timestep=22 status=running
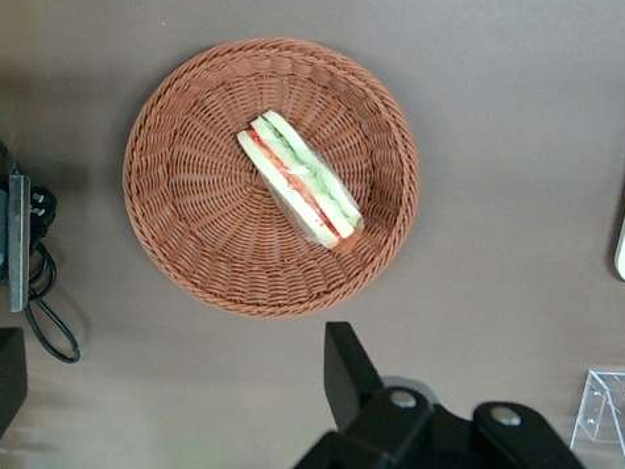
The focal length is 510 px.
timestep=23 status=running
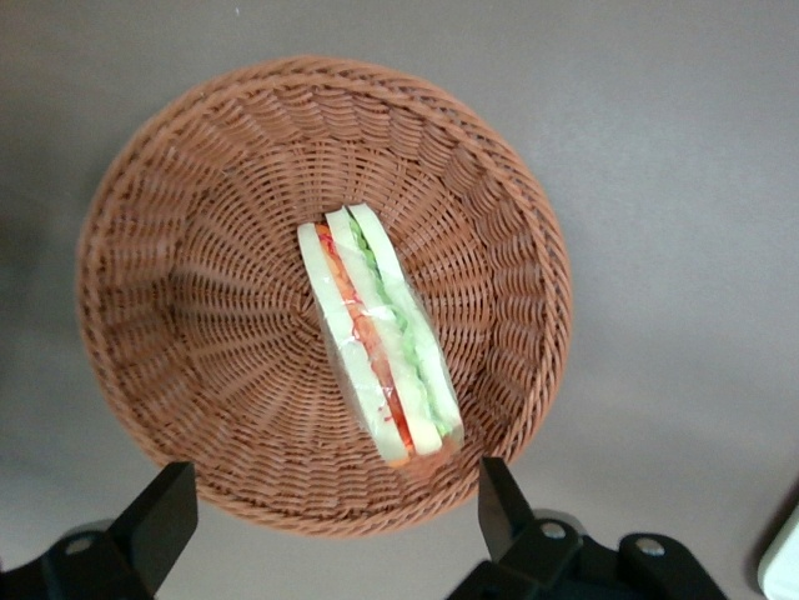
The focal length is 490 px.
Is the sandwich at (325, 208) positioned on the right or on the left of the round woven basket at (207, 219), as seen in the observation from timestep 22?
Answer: right
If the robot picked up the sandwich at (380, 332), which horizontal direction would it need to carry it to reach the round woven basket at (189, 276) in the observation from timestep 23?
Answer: left
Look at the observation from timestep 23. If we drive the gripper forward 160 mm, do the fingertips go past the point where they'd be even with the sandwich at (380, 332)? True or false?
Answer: true
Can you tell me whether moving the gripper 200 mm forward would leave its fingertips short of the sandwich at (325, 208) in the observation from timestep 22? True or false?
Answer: true
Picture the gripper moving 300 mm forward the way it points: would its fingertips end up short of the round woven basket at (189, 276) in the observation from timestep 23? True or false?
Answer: false
